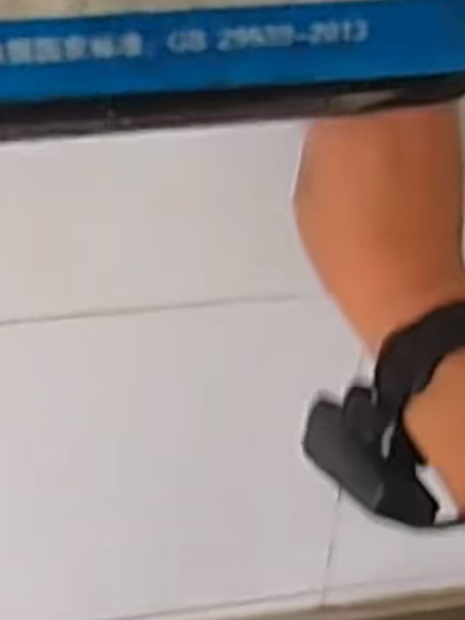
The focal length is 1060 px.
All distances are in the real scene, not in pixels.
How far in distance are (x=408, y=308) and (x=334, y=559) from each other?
0.414 m

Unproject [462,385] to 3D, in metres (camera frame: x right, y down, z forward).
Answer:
(0.091, 0.030, 0.421)

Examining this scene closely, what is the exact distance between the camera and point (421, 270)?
0.435 meters

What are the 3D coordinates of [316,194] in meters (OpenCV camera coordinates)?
(0.037, -0.050, 0.466)

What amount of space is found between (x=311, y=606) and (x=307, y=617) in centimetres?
1.2

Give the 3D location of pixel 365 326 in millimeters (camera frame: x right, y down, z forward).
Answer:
(57, 7, 457)

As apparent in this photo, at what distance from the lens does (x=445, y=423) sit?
0.418 meters

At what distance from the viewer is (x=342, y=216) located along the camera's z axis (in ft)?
1.493

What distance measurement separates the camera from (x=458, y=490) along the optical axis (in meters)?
0.413

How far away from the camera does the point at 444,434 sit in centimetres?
41.8

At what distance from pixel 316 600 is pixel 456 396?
0.445 metres

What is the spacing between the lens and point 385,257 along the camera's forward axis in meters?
0.442

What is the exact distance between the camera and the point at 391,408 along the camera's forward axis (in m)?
0.433

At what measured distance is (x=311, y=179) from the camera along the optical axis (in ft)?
1.537

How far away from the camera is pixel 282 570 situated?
2.657 ft
